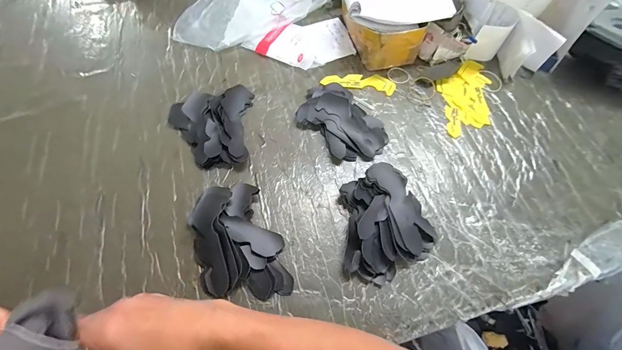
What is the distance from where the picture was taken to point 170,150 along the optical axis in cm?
53.1

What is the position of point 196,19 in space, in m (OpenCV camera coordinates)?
(-0.256, -0.349, 0.681)

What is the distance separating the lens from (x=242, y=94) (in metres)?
0.579

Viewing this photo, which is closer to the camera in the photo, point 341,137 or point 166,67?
point 341,137

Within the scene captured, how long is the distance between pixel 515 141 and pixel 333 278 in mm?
423

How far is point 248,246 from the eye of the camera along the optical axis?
439 mm

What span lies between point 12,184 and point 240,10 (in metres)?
0.533

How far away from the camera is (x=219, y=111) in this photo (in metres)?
0.549

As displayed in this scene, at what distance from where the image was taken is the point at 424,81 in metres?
0.612

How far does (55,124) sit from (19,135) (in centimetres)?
5.4

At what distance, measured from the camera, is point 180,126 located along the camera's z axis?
55.7 centimetres

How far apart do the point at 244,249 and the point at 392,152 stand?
0.304 m

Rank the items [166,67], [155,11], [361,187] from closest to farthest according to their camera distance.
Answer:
1. [361,187]
2. [166,67]
3. [155,11]

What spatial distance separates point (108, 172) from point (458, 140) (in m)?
0.609

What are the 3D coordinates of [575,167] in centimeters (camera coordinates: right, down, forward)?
(45.8, -1.3, 52.7)

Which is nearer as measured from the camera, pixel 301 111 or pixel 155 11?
pixel 301 111

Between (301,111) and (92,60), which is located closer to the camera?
(301,111)

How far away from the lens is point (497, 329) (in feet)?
2.862

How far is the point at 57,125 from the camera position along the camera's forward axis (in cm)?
54.2

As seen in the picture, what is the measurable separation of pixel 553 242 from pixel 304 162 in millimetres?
408

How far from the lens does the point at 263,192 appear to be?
0.502m

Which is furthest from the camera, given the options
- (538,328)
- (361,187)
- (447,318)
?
(538,328)

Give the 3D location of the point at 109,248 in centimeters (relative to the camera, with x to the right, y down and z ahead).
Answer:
(-29.5, 10.8, 44.6)
